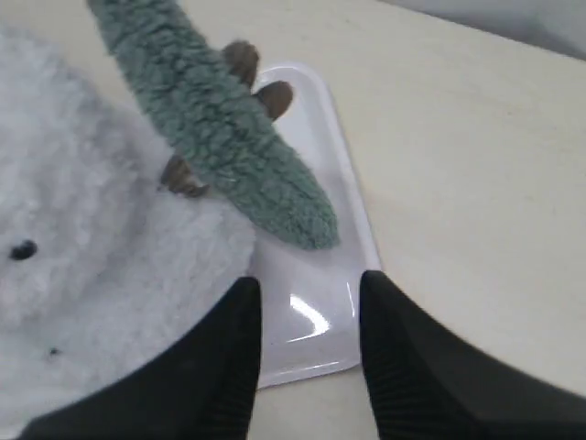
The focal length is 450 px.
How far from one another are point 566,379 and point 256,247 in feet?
0.57

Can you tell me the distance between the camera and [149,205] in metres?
0.18

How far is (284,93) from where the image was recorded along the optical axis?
182mm

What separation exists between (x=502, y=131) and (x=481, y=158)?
0.02 m

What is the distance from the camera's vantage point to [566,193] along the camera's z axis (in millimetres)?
249

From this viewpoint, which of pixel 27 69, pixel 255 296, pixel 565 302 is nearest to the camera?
pixel 255 296

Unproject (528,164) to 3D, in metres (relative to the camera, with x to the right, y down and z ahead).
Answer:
(0.134, -0.021, 0.259)

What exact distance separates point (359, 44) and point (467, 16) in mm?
71

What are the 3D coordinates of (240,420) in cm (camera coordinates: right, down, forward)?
(-1.0, 4.3, 9.0)

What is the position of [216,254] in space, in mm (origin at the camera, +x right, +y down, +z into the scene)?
(-34, 24, 205)

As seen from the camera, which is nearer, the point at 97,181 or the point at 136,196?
the point at 97,181

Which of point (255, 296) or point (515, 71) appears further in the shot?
point (515, 71)

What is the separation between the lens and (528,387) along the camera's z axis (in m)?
0.06

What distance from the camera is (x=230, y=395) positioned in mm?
79

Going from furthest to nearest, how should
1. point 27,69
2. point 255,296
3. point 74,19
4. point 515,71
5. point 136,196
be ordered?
point 74,19 > point 515,71 > point 136,196 > point 27,69 > point 255,296

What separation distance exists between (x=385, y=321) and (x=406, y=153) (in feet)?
0.65

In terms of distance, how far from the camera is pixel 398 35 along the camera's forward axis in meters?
0.31

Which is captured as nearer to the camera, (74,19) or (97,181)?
(97,181)

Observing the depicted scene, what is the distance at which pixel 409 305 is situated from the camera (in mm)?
96

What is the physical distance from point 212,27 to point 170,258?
0.22 meters

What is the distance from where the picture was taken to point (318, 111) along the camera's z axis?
300mm

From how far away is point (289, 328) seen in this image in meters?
0.25

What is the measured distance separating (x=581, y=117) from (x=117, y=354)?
0.896 feet
